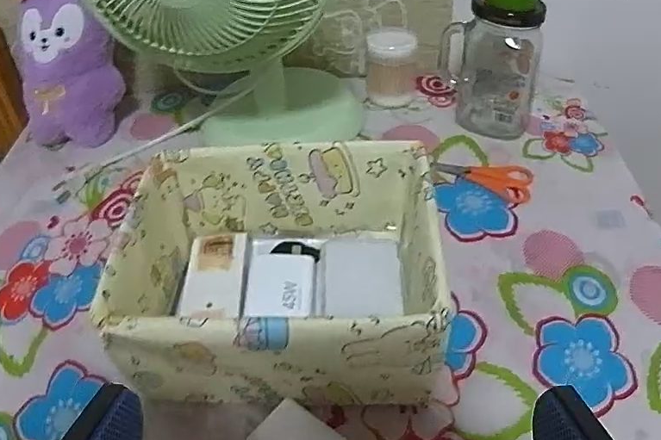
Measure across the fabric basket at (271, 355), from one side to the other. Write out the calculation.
True size ~ 17.8 cm
Opposite edges: (270, 143), (270, 404)
Size in pixels = 404 - 143 = 261 px
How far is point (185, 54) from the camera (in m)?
0.395
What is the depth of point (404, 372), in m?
0.293
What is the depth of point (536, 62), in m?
0.458
